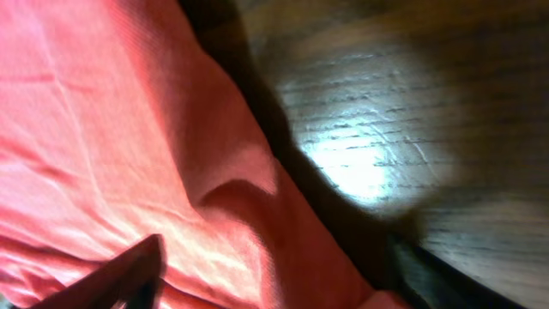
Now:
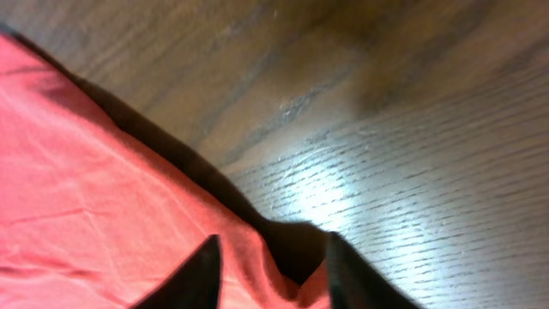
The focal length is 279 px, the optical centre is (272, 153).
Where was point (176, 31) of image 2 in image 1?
out of view
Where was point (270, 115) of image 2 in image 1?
out of view
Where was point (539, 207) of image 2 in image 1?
out of view
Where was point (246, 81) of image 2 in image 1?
out of view
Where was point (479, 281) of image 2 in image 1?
out of view
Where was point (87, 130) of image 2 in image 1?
out of view
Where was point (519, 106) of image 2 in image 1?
out of view
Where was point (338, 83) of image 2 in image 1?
out of view
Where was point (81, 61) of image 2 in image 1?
out of view
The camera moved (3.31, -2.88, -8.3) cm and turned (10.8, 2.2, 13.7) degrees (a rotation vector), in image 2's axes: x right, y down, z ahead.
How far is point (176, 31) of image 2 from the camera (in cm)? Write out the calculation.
Match in image 1: out of view, so can't triangulate
Estimated depth: about 13.3 cm
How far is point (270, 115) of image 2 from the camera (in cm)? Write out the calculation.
Match in image 1: out of view, so can't triangulate
Estimated depth: about 13.8 cm
